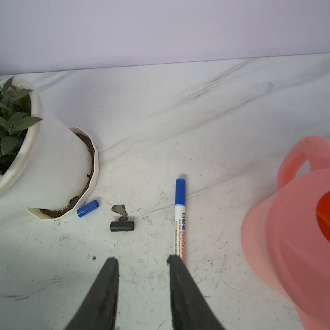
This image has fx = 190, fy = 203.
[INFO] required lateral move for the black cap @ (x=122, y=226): Left.
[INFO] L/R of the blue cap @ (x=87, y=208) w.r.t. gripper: Left.
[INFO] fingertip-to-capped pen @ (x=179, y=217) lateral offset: 2.1 in to the right.
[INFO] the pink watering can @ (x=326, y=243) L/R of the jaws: Right.
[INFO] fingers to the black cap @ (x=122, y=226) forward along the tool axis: 5.4 in.
